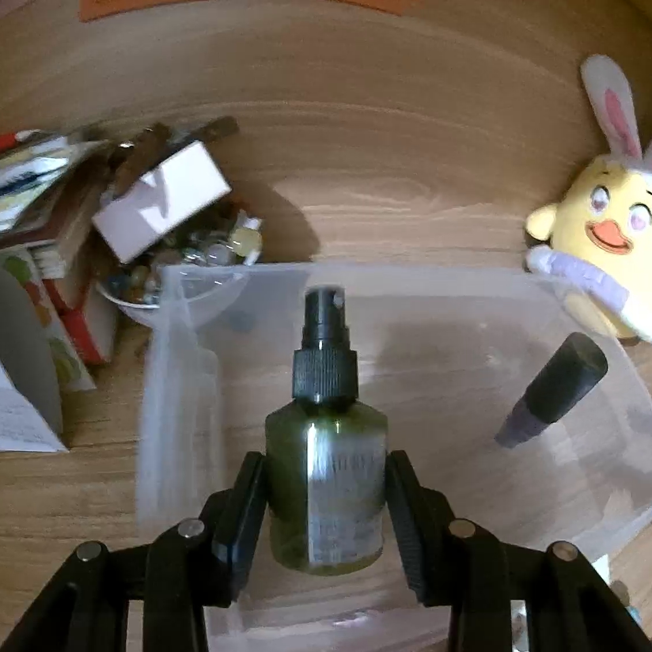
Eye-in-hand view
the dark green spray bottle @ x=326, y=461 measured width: 1.5 inches
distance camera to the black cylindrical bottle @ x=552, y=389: 5.7 inches
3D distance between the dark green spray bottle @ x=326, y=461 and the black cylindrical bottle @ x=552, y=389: 4.7 inches
